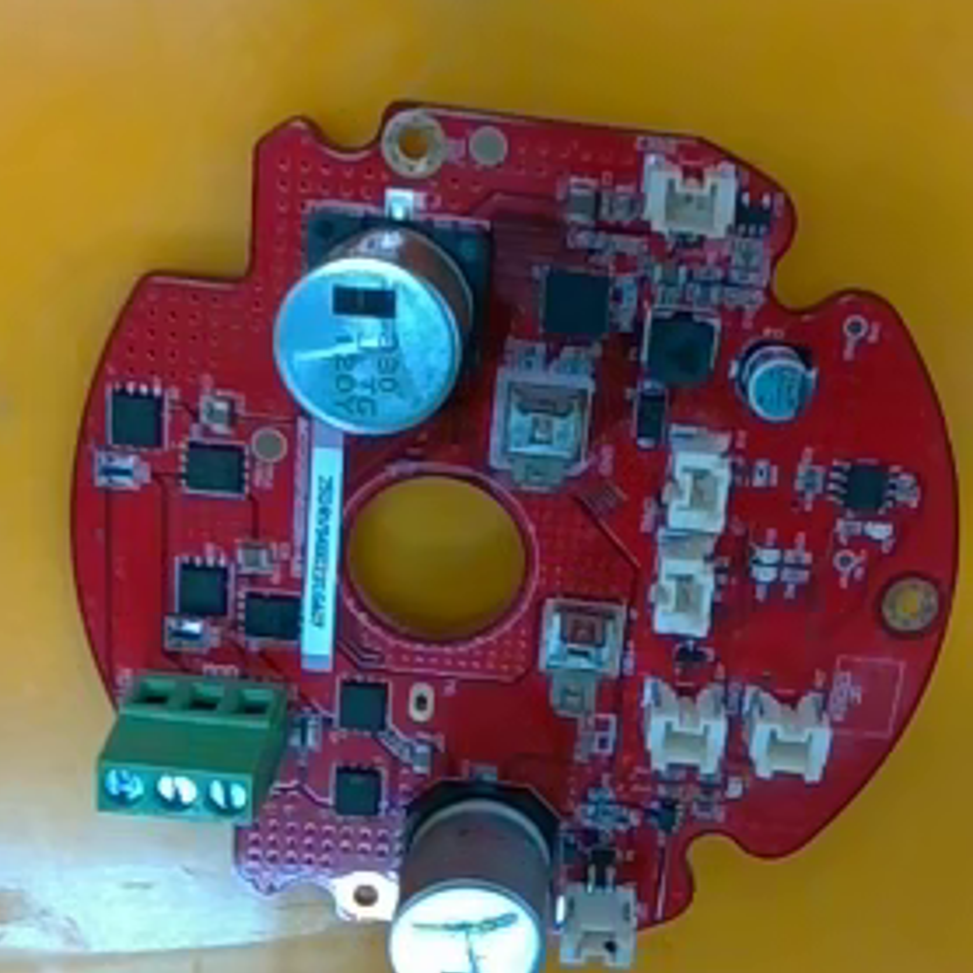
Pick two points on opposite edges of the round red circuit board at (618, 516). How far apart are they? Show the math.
Real size ≈ 8.9 cm
Edge pixels: (74, 503), (952, 524)
Apparent size = √((952 - 74)² + (524 - 503)²) = 878 px
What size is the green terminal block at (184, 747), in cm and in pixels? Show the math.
Real size ≈ 1.7 cm
Edge pixels: (107, 742), (282, 754)
Apparent size = √((282 - 107)² + (754 - 742)²) = 175 px
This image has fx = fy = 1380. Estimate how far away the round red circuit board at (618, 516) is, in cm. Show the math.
Depth = focal length · real size / apparent size = 1380 · 8.9 / 878 = 14.0 cm
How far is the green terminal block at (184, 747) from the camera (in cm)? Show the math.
Depth = focal length · real size / apparent size = 1380 · 1.7 / 175 = 13.4 cm
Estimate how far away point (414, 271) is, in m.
0.117
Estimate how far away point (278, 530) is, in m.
0.140
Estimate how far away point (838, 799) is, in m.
0.152
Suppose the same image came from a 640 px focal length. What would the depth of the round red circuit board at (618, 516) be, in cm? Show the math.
Depth = focal length · real size / apparent size = 640 · 8.9 / 878 = 6.5 cm
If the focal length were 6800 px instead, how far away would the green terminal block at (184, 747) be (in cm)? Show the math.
Depth = focal length · real size / apparent size = 6800 · 1.7 / 175 = 66.1 cm
